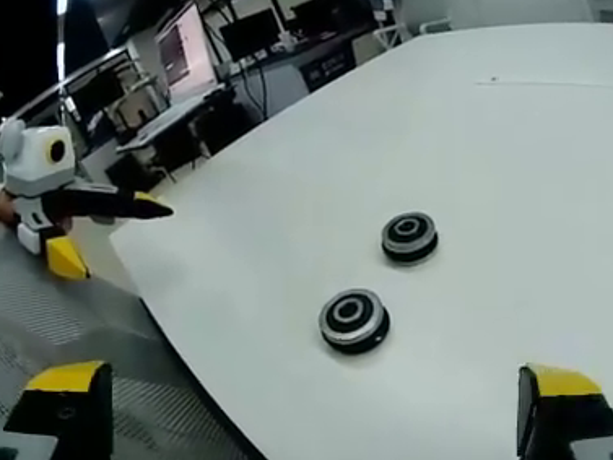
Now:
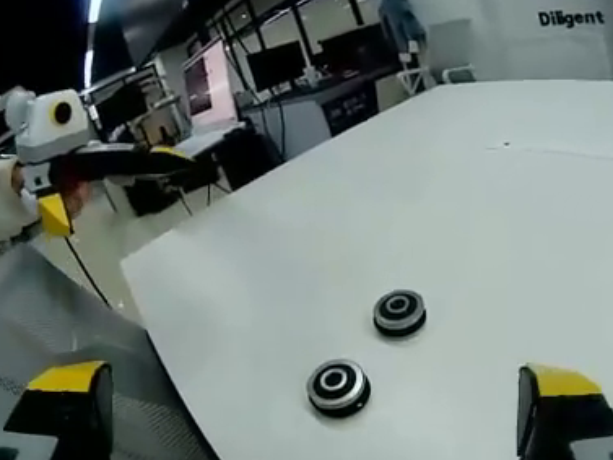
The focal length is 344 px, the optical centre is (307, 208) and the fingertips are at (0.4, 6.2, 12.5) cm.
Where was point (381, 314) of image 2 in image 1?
[390, 238]
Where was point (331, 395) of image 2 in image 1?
[346, 328]
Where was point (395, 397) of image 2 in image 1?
[411, 330]
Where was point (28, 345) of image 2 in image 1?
[13, 324]
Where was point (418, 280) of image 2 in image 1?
[424, 204]
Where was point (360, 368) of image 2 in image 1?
[375, 296]
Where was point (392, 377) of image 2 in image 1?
[406, 307]
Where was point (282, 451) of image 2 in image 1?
[298, 398]
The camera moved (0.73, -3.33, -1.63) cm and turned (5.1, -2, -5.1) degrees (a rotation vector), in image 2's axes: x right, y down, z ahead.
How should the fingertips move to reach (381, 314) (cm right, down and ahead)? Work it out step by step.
Match in image 1: (390, 238)
Lens distortion: too large to triangulate
Depth by eye ≈ 26.4 cm
Right of the camera ≈ 6.0 cm
Down from the camera ≈ 8.5 cm
From the fingertips = (right, down, depth) - fingertips = (6.0, 8.5, 26.4) - (0.4, 6.2, 12.5) = (5.6, 2.3, 13.9) cm
Between the fingers? no
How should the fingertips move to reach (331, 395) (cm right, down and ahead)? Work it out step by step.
Match in image 1: (346, 328)
Lens distortion: too large to triangulate
Depth by eye ≈ 20.6 cm
Right of the camera ≈ 1.6 cm
Down from the camera ≈ 12.5 cm
From the fingertips = (right, down, depth) - fingertips = (1.6, 12.5, 20.6) - (0.4, 6.2, 12.5) = (1.2, 6.3, 8.1) cm
Between the fingers? no
